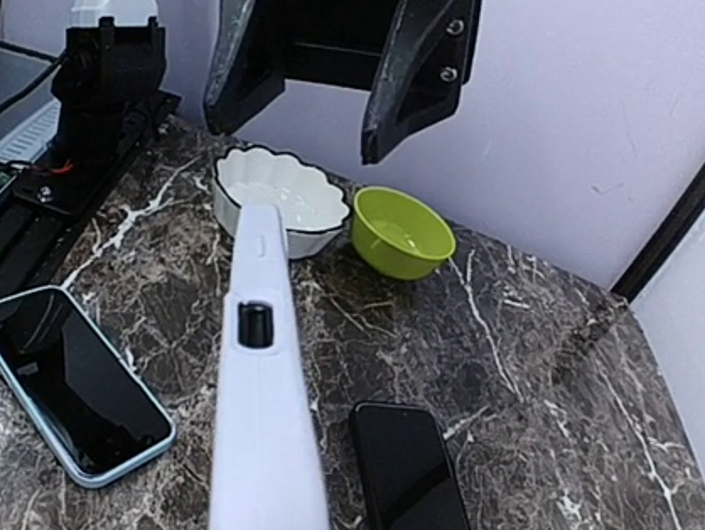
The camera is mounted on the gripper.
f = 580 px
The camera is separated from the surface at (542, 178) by 0.770 m.
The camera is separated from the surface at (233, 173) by 0.547 m.
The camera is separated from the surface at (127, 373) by 0.351 m.
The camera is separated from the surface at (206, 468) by 0.338 m.
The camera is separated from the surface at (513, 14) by 0.644 m.
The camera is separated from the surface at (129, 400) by 0.337 m.
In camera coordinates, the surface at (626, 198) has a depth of 0.783 m.
